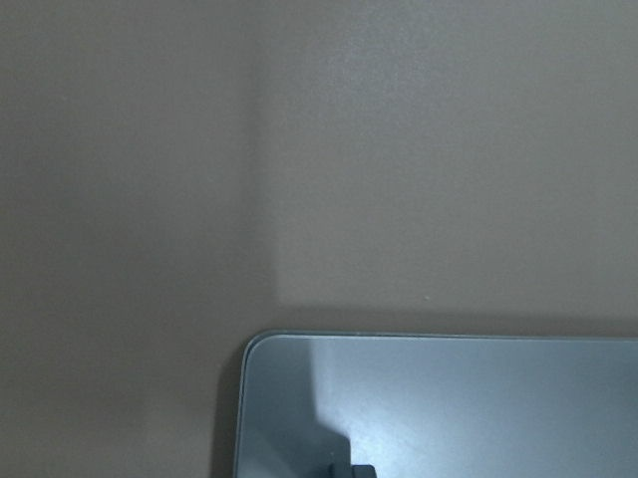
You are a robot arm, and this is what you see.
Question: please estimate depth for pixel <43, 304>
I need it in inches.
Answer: Maybe 5.7 inches.

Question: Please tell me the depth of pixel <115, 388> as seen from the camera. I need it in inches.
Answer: 6.0 inches or so.

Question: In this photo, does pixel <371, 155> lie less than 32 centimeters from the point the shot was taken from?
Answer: yes

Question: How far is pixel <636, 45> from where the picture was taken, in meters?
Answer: The depth is 0.220 meters.

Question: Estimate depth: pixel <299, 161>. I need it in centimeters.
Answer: Somewhere near 17.1 centimeters.

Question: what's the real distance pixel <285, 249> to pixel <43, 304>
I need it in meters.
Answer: 0.080 meters

